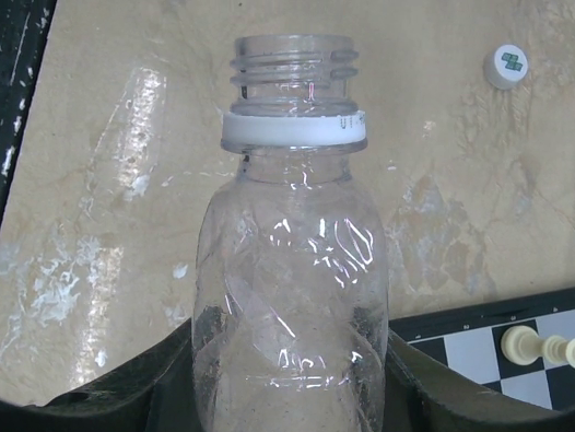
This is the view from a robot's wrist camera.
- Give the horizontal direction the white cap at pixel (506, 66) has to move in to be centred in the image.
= left
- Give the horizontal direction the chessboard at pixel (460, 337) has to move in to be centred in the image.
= left
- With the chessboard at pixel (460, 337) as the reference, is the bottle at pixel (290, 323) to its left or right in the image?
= left
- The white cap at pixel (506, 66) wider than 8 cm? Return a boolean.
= False
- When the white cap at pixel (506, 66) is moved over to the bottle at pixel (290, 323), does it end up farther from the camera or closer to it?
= closer
